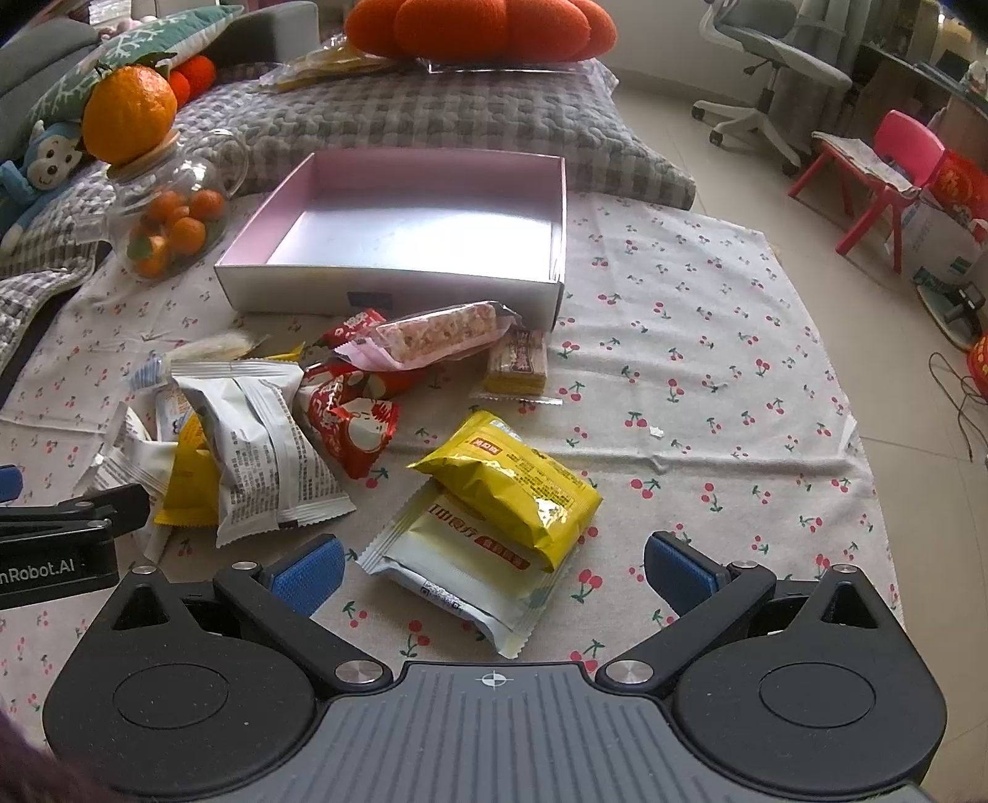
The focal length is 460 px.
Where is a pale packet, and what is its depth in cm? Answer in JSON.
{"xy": [437, 547], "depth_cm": 20.8}
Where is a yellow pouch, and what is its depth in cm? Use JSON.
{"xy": [516, 486], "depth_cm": 20.7}
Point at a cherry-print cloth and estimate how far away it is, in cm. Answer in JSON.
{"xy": [704, 414], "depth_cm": 27.8}
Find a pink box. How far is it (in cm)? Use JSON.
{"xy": [389, 230], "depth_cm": 37.0}
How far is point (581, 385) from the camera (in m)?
0.28
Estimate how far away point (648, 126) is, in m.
1.37
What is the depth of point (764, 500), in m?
0.24
